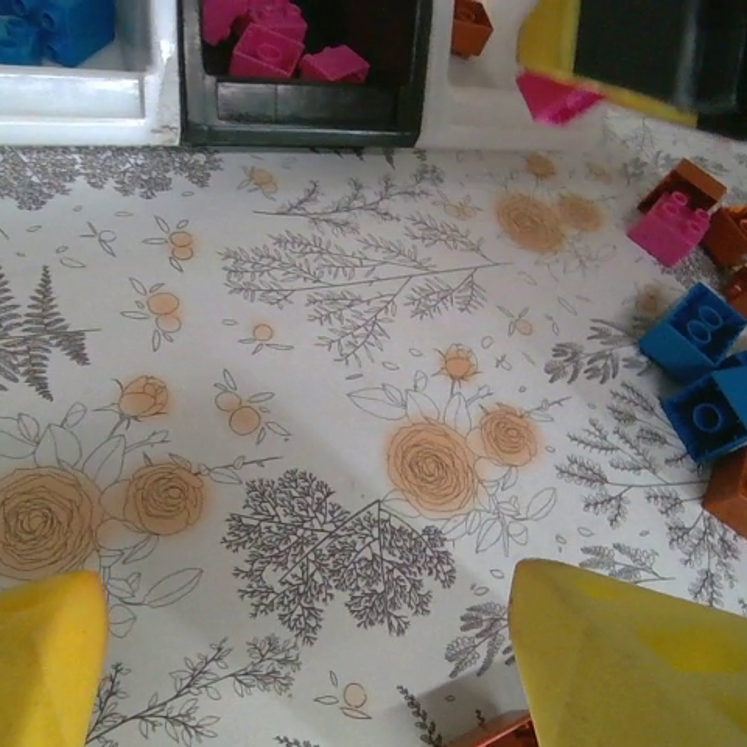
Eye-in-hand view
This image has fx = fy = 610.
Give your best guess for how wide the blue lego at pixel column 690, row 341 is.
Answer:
1.3 in
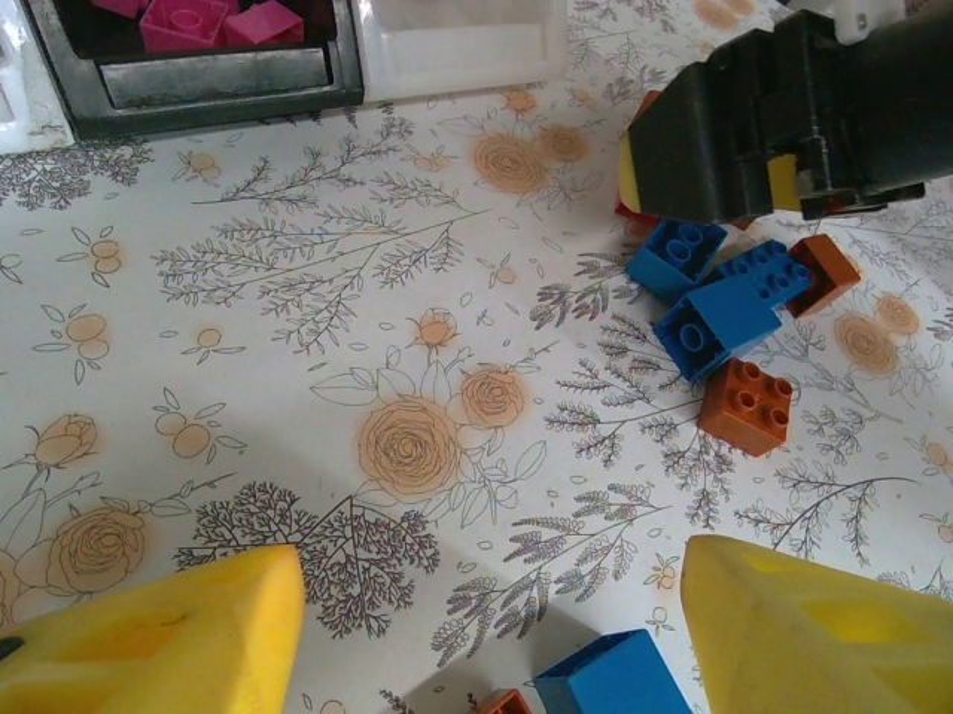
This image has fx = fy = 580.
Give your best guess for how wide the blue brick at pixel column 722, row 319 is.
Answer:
1.9 in
